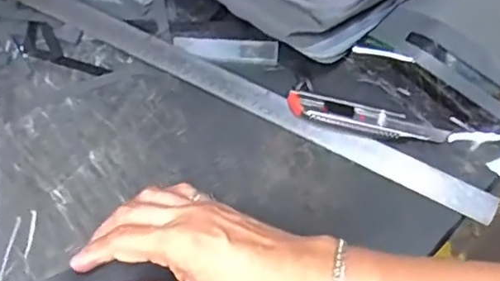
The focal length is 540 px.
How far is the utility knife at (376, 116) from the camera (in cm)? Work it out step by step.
Edge pixels: (287, 102), (447, 139)
Real size across the line of sight ≈ 16.9 cm
Size in the image = sqrt((447 - 287)^2 + (139 - 102)^2) = 164 px
Depth = focal length * real size / size in the image = 540 * 16.9 / 164 = 55.6 cm
